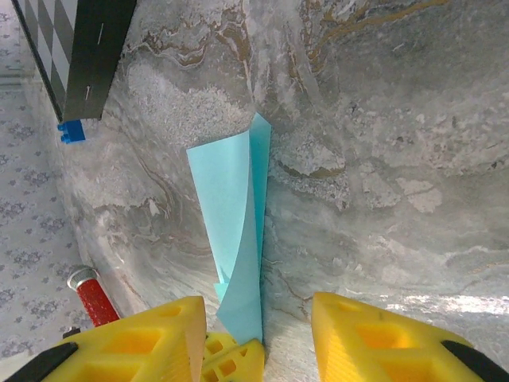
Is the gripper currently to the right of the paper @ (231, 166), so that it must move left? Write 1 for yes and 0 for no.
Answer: 1
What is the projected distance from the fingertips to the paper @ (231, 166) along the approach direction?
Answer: 111 millimeters.
